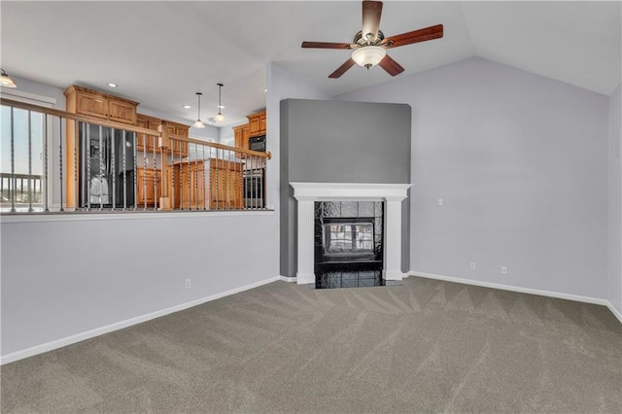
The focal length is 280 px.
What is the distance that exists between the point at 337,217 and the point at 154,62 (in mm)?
3724

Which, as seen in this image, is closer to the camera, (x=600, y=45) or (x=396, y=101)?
(x=600, y=45)

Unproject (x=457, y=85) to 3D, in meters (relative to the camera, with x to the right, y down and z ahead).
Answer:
(2.23, -1.86, 4.32)

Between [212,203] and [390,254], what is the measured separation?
2.82m

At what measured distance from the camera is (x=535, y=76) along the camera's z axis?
371 cm

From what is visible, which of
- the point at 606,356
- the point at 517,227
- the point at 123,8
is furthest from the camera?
the point at 517,227

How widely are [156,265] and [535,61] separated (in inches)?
194

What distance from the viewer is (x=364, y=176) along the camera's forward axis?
436 centimetres

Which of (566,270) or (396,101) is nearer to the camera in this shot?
(566,270)

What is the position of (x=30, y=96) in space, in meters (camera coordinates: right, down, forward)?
(-4.83, -1.90, 4.89)

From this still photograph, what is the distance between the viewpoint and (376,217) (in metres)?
4.70

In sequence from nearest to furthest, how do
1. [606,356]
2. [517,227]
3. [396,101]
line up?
[606,356] → [517,227] → [396,101]

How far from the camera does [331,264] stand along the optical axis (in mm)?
4832

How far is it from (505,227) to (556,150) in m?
1.14

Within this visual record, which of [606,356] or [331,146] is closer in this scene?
[606,356]

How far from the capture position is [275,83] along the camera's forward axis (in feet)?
14.3

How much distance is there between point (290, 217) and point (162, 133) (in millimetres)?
2050

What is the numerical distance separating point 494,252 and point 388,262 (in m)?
1.47

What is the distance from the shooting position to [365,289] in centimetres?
392

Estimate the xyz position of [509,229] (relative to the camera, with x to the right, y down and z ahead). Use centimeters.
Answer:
(275, 32, 392)

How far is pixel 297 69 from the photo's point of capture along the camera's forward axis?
4539 mm

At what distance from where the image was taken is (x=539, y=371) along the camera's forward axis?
6.58 ft

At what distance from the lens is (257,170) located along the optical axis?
4.42m
